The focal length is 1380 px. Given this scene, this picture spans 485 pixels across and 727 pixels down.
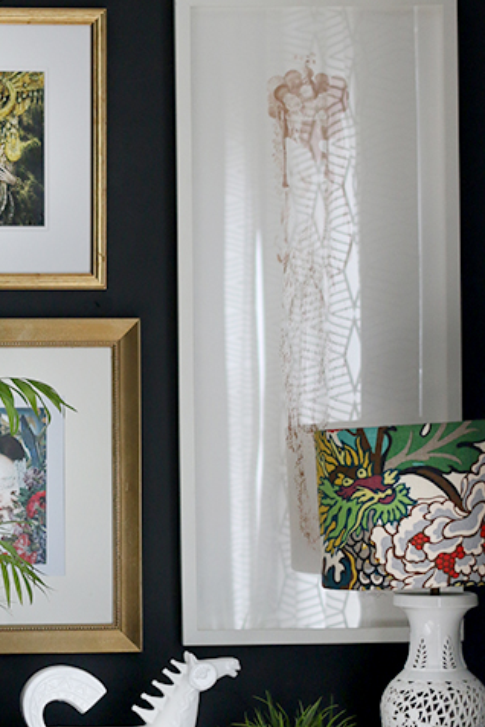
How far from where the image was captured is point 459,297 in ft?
8.42

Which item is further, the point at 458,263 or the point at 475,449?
the point at 458,263

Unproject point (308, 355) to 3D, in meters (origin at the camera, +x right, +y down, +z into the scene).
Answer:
(0.12, -0.01, 2.51)

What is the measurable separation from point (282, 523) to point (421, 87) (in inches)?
32.7

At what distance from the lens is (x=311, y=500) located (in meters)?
2.49

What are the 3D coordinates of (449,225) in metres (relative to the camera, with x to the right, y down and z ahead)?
(0.37, -0.25, 2.56)

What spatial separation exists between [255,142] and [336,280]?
0.29 metres

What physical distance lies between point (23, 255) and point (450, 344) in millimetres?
791

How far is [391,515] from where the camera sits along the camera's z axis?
2.12 meters

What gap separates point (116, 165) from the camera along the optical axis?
99.6 inches

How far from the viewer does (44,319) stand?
8.05ft

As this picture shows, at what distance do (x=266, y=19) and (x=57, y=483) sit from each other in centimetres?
92

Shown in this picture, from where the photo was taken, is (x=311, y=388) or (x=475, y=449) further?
(x=311, y=388)

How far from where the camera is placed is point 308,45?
2.56m

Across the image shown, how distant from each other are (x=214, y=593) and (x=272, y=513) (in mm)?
178

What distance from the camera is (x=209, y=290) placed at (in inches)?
98.7

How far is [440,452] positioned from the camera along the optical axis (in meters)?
2.12

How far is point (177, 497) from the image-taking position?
249 centimetres

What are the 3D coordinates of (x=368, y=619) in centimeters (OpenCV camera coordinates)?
(23, 46, 249)

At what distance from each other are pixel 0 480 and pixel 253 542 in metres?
0.47
